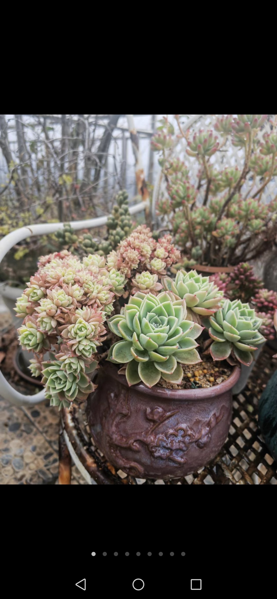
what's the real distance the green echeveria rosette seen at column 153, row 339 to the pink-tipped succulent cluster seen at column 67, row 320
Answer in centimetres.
9.3
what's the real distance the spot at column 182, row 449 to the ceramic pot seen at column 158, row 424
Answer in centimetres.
3.7
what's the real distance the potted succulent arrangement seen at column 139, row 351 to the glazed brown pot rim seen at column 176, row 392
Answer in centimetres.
6.0
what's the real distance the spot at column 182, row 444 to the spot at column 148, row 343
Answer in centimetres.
12.1
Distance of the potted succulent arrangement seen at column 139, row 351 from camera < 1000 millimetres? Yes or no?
Yes.
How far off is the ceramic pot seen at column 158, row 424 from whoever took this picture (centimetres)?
44.0
